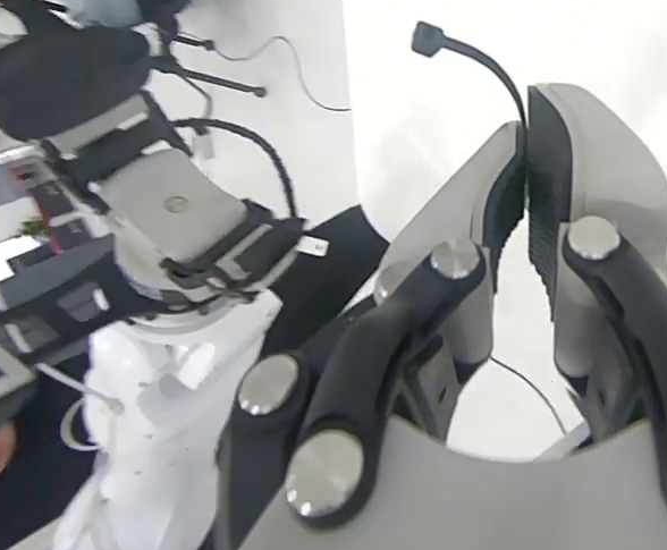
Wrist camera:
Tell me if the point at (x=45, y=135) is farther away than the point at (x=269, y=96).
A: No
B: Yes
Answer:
A: No
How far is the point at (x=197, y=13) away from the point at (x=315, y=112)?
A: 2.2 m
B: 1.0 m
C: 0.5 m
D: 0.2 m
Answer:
B: 1.0 m
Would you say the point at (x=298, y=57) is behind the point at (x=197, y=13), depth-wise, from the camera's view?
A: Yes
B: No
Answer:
B: No
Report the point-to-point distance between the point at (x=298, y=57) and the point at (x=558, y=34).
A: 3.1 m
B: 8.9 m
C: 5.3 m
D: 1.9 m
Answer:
D: 1.9 m
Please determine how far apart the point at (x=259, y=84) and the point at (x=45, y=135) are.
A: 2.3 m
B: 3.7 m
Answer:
A: 2.3 m
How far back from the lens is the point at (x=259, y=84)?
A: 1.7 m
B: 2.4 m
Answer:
B: 2.4 m
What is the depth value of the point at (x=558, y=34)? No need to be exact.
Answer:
0.3 m
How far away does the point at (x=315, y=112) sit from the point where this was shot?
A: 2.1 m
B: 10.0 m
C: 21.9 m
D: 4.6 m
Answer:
A: 2.1 m
